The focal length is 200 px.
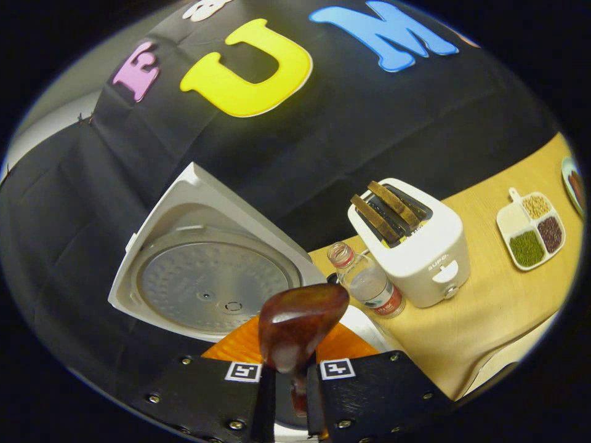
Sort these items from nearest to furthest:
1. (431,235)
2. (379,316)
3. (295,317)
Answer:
(295,317)
(431,235)
(379,316)

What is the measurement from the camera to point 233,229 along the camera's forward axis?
0.498 feet

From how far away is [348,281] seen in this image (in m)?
0.236

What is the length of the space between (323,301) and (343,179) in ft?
1.500

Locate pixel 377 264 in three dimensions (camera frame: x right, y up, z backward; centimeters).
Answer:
(10.7, -6.2, -23.8)

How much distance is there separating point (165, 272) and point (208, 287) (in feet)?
0.155

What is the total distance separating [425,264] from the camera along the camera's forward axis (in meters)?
0.182

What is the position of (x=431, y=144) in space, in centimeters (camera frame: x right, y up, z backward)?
(33.1, 21.3, -36.3)

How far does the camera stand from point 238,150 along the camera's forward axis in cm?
47.3

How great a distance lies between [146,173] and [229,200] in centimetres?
63.1

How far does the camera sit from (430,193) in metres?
0.445

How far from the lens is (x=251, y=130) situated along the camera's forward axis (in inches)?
17.10

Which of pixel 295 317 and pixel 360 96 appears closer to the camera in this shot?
pixel 295 317

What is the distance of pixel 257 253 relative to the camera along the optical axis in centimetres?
16.8

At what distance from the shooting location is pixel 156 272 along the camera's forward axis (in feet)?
0.493

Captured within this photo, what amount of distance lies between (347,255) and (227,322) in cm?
17.8

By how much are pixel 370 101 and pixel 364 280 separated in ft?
1.348

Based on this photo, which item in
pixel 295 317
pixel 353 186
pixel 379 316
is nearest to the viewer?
pixel 295 317

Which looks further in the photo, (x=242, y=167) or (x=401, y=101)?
(x=242, y=167)

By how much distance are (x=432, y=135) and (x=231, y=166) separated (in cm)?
53.0

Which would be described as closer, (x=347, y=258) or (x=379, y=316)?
(x=347, y=258)

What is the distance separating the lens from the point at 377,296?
238 millimetres

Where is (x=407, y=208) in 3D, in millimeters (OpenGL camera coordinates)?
(145, 19, -229)
